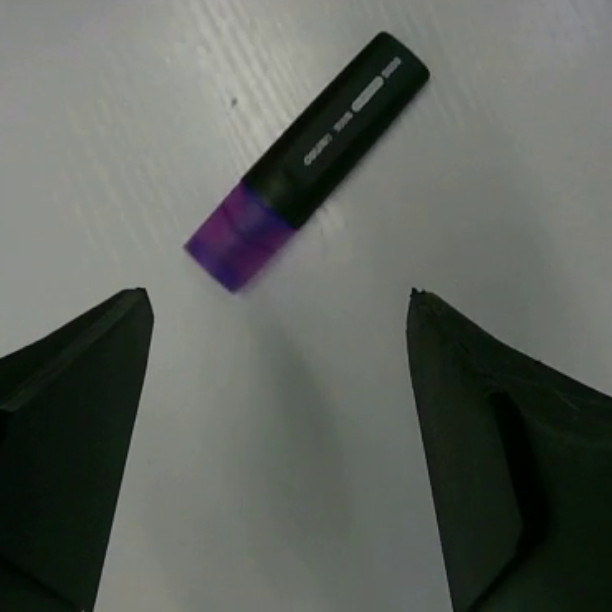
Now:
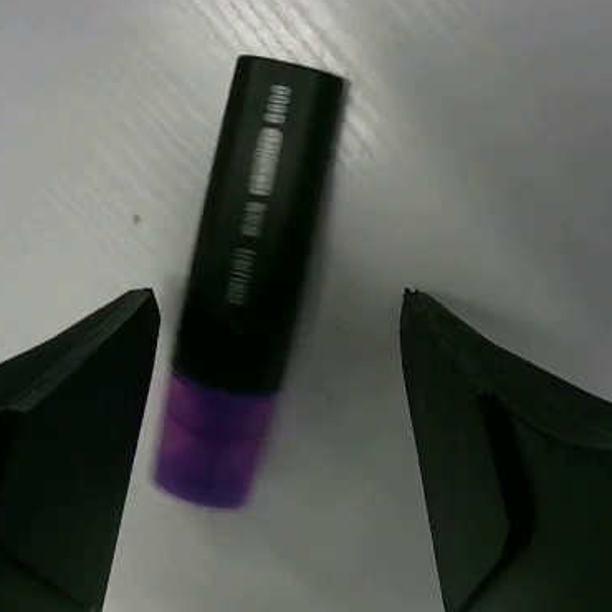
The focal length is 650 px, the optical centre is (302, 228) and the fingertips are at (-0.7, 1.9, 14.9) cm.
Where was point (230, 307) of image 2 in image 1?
[303, 164]
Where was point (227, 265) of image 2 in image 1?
[313, 141]
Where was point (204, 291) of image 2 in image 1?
[287, 146]
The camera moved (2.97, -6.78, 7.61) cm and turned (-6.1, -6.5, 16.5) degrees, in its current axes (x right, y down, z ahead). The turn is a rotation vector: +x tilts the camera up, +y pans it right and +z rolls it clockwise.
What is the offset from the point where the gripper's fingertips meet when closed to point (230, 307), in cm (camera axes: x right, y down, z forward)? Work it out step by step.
Match in image 1: (303, 164)
Lens distortion: small
With the camera's turn undone = (303, 164) rotated by (6.1, 6.5, -16.5) degrees = (348, 85)
Disparity in y = 85 − 307 = -222 px
Pixels from centre = 85 − 228 = -143 px
Depth = (focal length × move down − pixels from centre × move ahead) / disparity = (650 × (-6.78) − (-143) × 7.61) / (-222) = (-4407 − (-1088.23)) / (-222) = -3318.77 / (-222) = 14.9 cm
Right of the camera = (x − centre x) × depth / focal length = (230 − 302) × 14.9 / 650 = -1.7 cm
Down from the camera = (y − centre y) × depth / focal length = (307 − 228) × 14.9 / 650 = 1.8 cm
From the fingertips = (right, down, depth) − fingertips = (-1.7, 1.8, 14.9) − (-0.7, 1.9, 14.9) = (-1.0, -0.1, 0.0) cm
Between the fingers? yes
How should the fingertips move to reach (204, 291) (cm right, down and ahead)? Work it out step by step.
Match in image 1: (287, 146)
Lens distortion: small
With the camera's turn undone = (287, 146) rotated by (6.1, 6.5, -16.5) degrees = (327, 72)
Disparity in y = 72 − 291 = -219 px
Pixels from centre = 72 − 228 = -156 px
Depth = (focal length × move down − pixels from centre × move ahead) / disparity = (650 × (-6.78) − (-156) × 7.61) / (-219) = (-4407 − (-1187.16)) / (-219) = -3219.84 / (-219) = 14.7 cm
Right of the camera = (x − centre x) × depth / focal length = (204 − 302) × 14.7 / 650 = -2.2 cm
Down from the camera = (y − centre y) × depth / focal length = (291 − 228) × 14.7 / 650 = 1.4 cm
From the fingertips = (right, down, depth) − fingertips = (-2.2, 1.4, 14.7) − (-0.7, 1.9, 14.9) = (-1.5, -0.5, -0.2) cm
Between the fingers? yes
